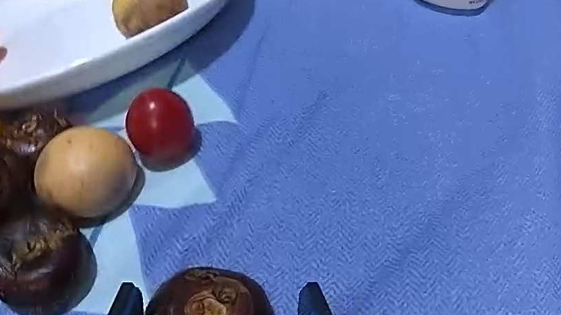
Prompt: how far away is the white plate from the camera in this shot
Roughly is fine. Write numbers in words.
Response: Three hundred sixteen millimetres

Prompt: I need the width of the small red tomato @ (159, 118). Roughly is fine. Write numbers in words.
Response: Thirty millimetres

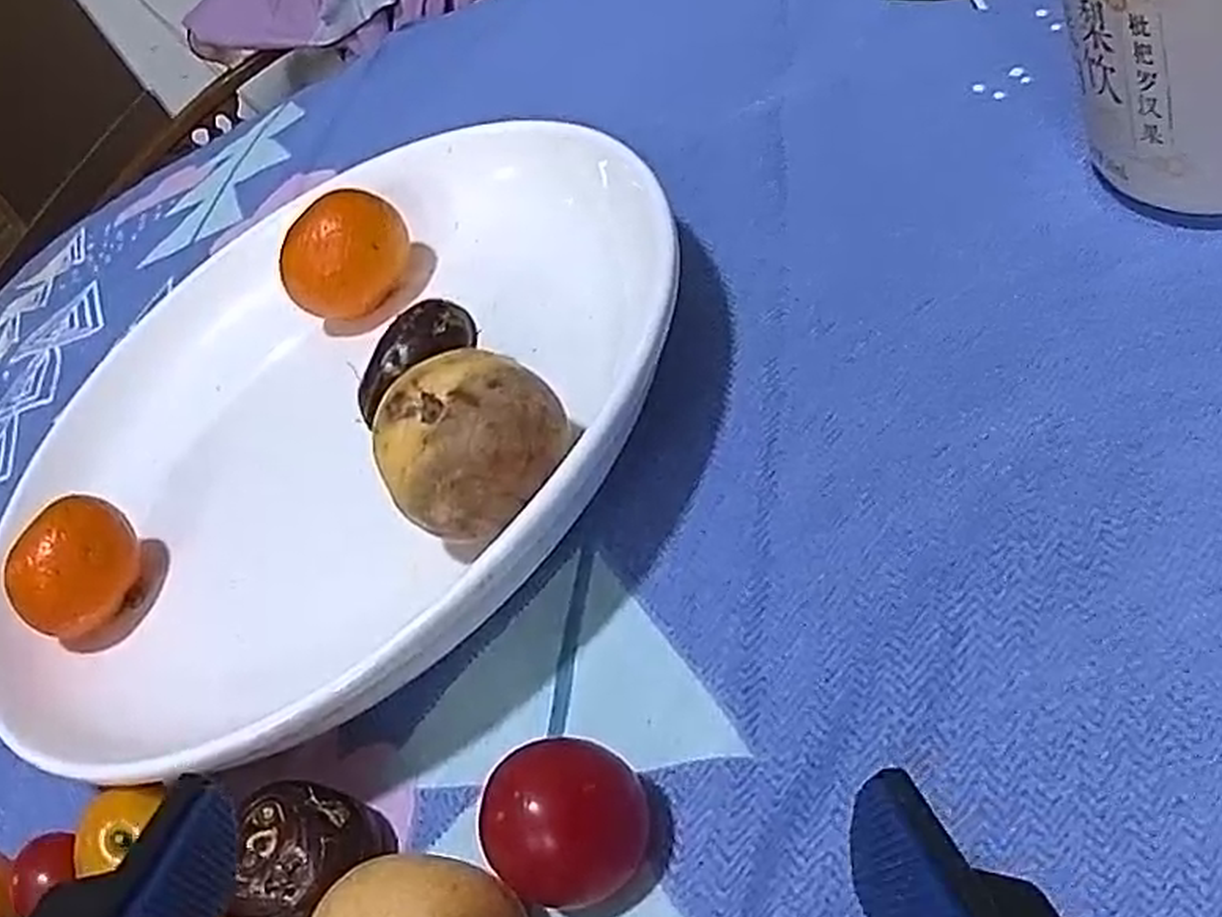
Prompt: how far away is the plate from the camera in this shot
Roughly is fine. Write numbers in words.
Response: Two hundred fifty-eight millimetres

